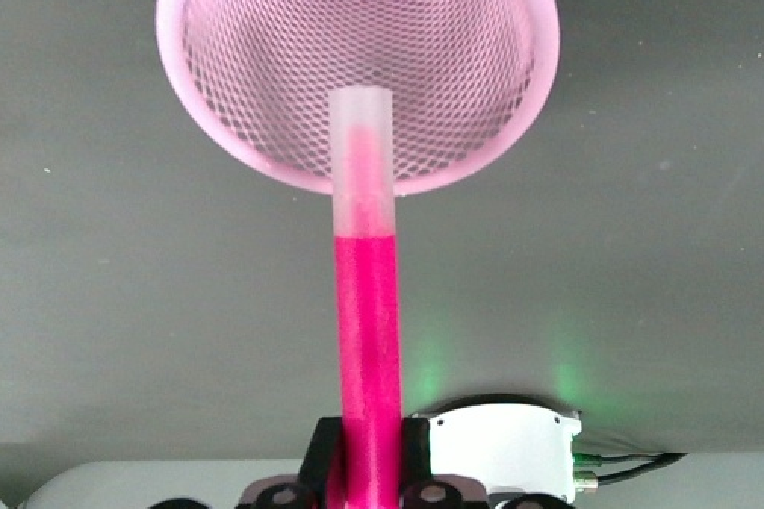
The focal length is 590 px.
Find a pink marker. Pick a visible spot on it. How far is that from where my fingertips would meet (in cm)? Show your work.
Where the fingertips would meet: at (374, 476), depth ≈ 16.4 cm
Pink marker: at (369, 340), depth ≈ 14.3 cm
Forward = object depth − fingertip depth = 14.3 − 16.4 = -2.1 cm
Right of the fingertips ≈ 0.0 cm
Down from the fingertips ≈ -4.2 cm
Distance = √(forward² + right² + down²) = √((-2.1)² + 0.0² + (-4.2)²) = 4.7 cm
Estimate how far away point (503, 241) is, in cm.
36.6
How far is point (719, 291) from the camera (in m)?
0.418
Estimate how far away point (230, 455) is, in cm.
79.8
